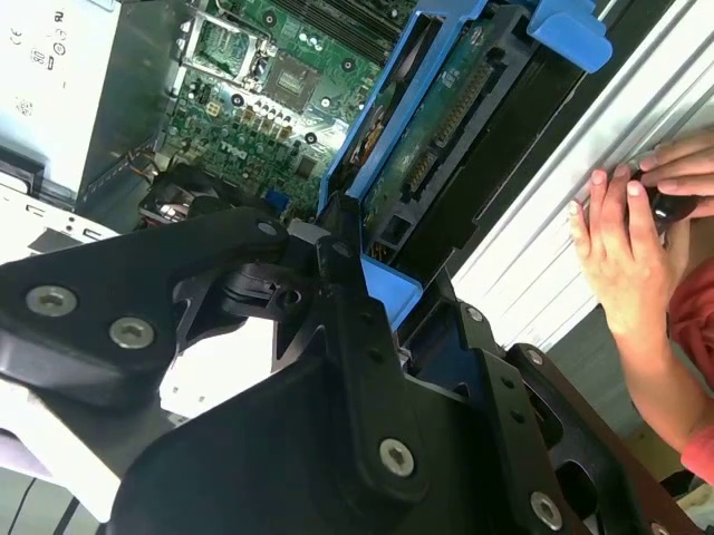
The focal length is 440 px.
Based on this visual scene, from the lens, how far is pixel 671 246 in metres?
0.457

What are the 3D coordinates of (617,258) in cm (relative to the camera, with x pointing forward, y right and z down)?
(45.6, 27.3, -0.8)

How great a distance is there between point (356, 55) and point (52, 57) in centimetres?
22.7

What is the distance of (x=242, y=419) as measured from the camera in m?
0.066

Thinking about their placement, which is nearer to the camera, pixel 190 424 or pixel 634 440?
pixel 190 424

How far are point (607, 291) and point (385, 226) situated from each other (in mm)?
458

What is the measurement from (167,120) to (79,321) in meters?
0.402

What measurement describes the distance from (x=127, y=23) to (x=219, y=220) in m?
0.231

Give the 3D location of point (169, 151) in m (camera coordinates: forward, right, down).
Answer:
(0.427, -0.180, -0.111)

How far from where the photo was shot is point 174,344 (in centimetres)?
6.8

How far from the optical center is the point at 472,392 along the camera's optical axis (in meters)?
0.094

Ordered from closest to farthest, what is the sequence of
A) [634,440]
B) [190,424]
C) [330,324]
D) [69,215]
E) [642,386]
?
1. [190,424]
2. [330,324]
3. [69,215]
4. [642,386]
5. [634,440]

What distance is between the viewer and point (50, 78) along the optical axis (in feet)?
0.859

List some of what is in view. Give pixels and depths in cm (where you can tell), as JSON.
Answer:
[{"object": "blue carrier bracket", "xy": [385, 297]}, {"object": "bare circuit board", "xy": [446, 124], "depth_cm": 11.6}]

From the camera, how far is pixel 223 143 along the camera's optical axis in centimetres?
42.6

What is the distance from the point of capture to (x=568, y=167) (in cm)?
45.9

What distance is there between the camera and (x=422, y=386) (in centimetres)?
8.9

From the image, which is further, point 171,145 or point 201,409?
point 201,409
